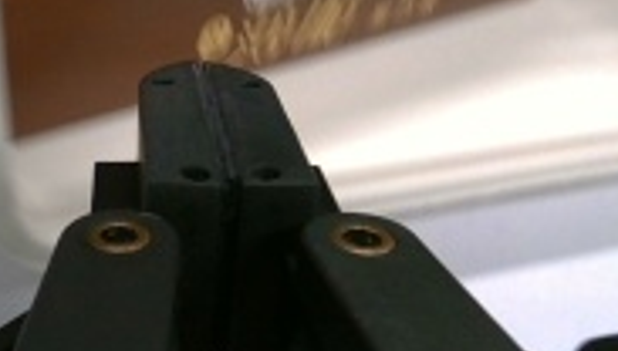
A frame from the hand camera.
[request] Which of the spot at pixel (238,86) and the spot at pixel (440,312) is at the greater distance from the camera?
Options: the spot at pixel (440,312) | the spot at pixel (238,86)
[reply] the spot at pixel (238,86)
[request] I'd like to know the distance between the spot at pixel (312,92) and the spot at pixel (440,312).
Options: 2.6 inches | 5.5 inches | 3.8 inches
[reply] 5.5 inches
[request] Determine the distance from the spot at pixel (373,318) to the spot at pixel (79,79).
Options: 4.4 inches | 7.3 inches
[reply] 4.4 inches
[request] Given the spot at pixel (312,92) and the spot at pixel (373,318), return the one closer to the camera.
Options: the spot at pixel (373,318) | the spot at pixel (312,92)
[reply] the spot at pixel (373,318)
